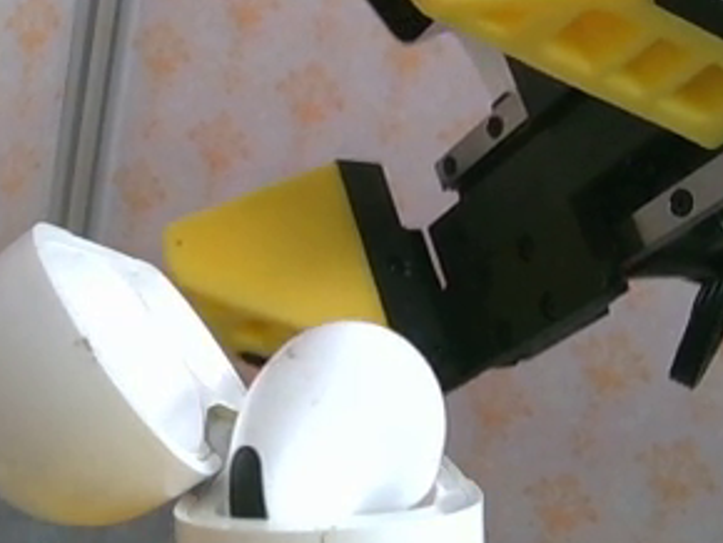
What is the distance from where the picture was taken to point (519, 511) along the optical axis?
30.68 inches

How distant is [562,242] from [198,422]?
0.557 ft

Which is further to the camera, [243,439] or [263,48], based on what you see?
[263,48]

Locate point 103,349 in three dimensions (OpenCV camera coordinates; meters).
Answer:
(-0.016, 0.005, 0.060)

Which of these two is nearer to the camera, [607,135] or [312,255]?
[607,135]

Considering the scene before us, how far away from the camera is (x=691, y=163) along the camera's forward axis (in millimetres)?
211

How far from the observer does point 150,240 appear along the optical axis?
2.840 ft

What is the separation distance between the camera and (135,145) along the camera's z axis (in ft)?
2.782

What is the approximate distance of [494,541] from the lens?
31.30 inches

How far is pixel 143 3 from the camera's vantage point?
81.1 cm

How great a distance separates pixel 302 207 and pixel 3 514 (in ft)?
1.636

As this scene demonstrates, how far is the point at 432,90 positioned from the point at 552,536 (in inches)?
14.05

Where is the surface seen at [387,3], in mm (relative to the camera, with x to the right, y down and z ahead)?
(7, -71, 257)

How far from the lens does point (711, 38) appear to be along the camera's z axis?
5.73 inches

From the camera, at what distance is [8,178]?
2.639 ft

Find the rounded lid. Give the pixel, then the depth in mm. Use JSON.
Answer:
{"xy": [56, 372], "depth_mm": 59}

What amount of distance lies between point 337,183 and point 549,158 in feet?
0.179

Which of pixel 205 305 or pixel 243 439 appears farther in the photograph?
pixel 205 305
